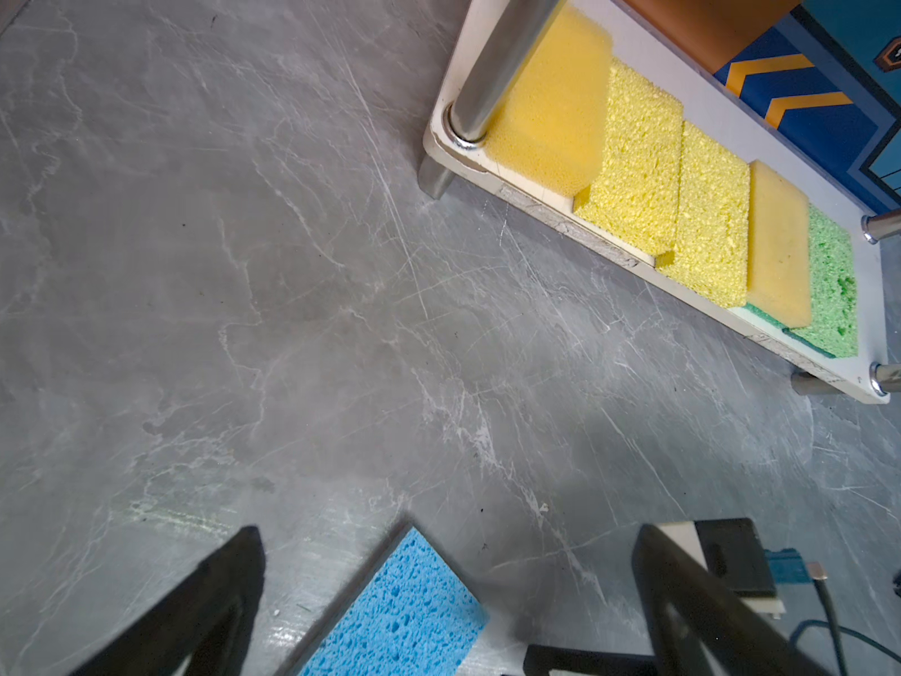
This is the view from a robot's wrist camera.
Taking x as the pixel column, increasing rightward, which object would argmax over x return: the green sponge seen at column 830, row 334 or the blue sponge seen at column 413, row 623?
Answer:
The green sponge.
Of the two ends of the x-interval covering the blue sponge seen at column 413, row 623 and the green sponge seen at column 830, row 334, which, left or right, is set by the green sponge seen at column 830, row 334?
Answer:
Right.
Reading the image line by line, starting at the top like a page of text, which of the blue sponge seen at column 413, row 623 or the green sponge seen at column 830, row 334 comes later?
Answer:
The blue sponge.
